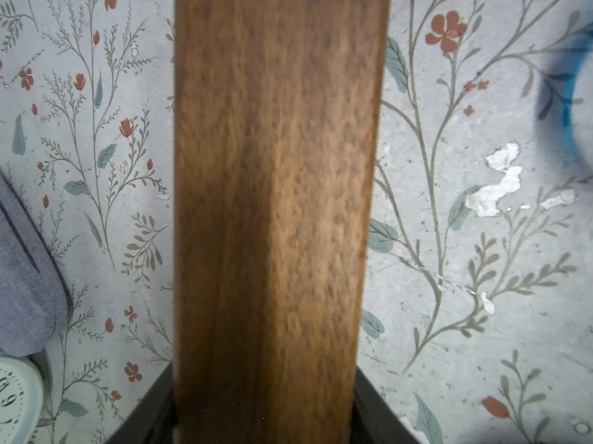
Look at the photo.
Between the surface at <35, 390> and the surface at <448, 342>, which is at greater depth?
The surface at <35, 390>.
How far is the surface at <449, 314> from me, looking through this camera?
12.7 cm.
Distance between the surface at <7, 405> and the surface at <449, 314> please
30.5 cm.
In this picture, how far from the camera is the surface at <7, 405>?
16.3 cm.
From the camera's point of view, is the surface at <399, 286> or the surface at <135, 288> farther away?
The surface at <135, 288>.
